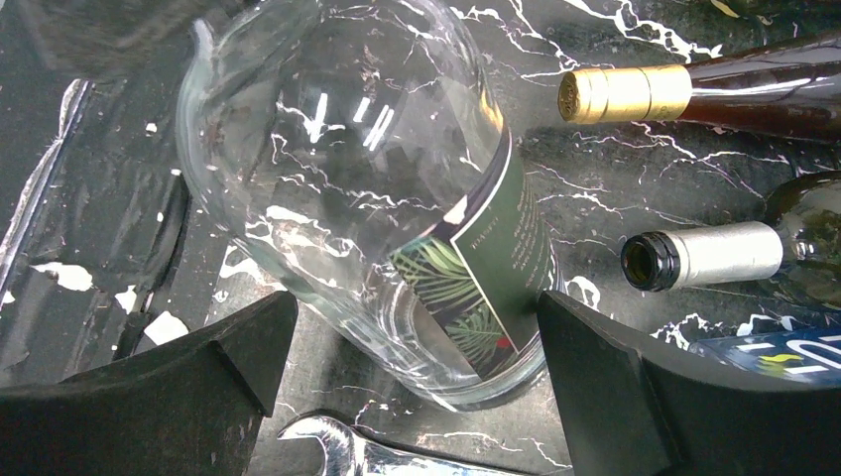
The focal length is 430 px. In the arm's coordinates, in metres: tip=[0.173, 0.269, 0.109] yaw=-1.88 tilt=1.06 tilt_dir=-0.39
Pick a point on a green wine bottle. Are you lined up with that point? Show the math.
Green wine bottle: pixel (780, 250)
Going straight down, the gripper lands at: (392, 307)
Gap right in the picture: about 0.179 m
Gap up in the picture: about 0.024 m
Picture right, in the arm's axes = (cos(yaw), sin(yaw)) = (cos(-1.88), sin(-1.88)) = (-0.304, -0.953)
Picture up, in the arm's axes = (-sin(yaw), cos(yaw)) = (0.953, -0.304)
Move = gap right * picture right + gap up * picture up = 0.179 * (-0.304, -0.953) + 0.024 * (0.953, -0.304) = (-0.032, -0.178) m
Target = tip + move = (0.173, 0.269) + (-0.032, -0.178) = (0.141, 0.091) m
Length of the move = sqrt((-0.032)^2 + (-0.178)^2) = 0.181 m
Lined up (within 0.02 m)? 0.181 >= 0.02, so no
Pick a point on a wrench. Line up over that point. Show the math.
Wrench: pixel (357, 456)
Going straight down, the gripper lands at: (392, 307)
Gap right in the picture: about -0.019 m
Gap up in the picture: about -0.076 m
Picture right, in the arm's axes = (cos(yaw), sin(yaw)) = (cos(-1.88), sin(-1.88)) = (-0.304, -0.953)
Picture up, in the arm's axes = (-sin(yaw), cos(yaw)) = (0.953, -0.304)
Move = gap right * picture right + gap up * picture up = -0.019 * (-0.304, -0.953) + (-0.076) * (0.953, -0.304) = (-0.067, 0.041) m
Target = tip + move = (0.173, 0.269) + (-0.067, 0.041) = (0.106, 0.310) m
Length of the move = sqrt((-0.067)^2 + 0.041^2) = 0.079 m
Lined up before the move (within 0.02 m)? 0.079 >= 0.02, so no
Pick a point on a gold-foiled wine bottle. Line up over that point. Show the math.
Gold-foiled wine bottle: pixel (763, 89)
Going straight down, the gripper lands at: (392, 307)
Gap right in the picture: about 0.198 m
Gap up in the picture: about 0.115 m
Picture right, in the arm's axes = (cos(yaw), sin(yaw)) = (cos(-1.88), sin(-1.88)) = (-0.304, -0.953)
Picture up, in the arm's axes = (-sin(yaw), cos(yaw)) = (0.953, -0.304)
Move = gap right * picture right + gap up * picture up = 0.198 * (-0.304, -0.953) + 0.115 * (0.953, -0.304) = (0.049, -0.224) m
Target = tip + move = (0.173, 0.269) + (0.049, -0.224) = (0.222, 0.045) m
Length of the move = sqrt(0.049^2 + (-0.224)^2) = 0.229 m
Lined up before the move (within 0.02 m)? 0.229 >= 0.02, so no
